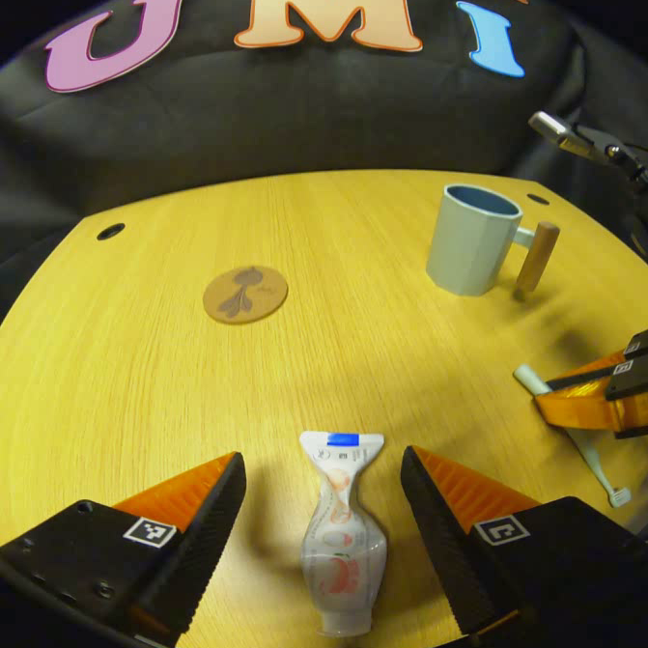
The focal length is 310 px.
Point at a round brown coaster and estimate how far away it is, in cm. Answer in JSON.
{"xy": [244, 295], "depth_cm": 27.2}
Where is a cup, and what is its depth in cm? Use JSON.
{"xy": [468, 239], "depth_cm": 22.6}
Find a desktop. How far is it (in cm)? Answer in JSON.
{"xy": [112, 380], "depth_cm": 20.7}
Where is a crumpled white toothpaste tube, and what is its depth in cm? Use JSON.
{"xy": [342, 539], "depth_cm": 11.8}
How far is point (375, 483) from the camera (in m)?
0.161
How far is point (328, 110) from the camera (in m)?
0.429
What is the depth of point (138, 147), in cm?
38.1
